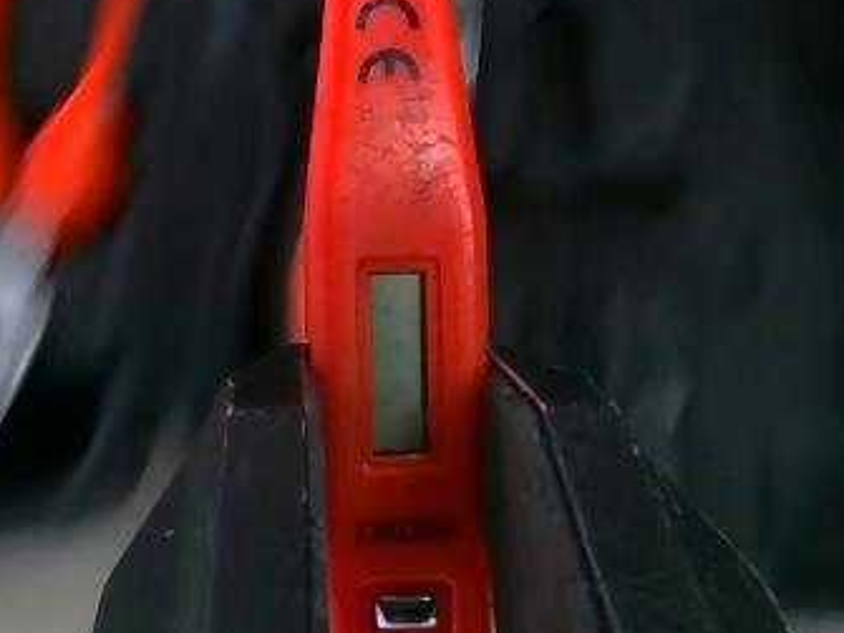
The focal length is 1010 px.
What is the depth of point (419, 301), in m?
0.089
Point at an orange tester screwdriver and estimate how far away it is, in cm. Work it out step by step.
Pixel: (396, 243)
Edges: (300, 270), (484, 268)
Span in pixels = √((484 - 300)² + (270 - 268)²) = 184 px
Actual span ≈ 1.7 cm
Distance = focal length × actual span / span in pixels = 1010 × 1.7 / 184 = 9.3 cm
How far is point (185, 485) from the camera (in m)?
0.078
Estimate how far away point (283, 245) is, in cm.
18.6
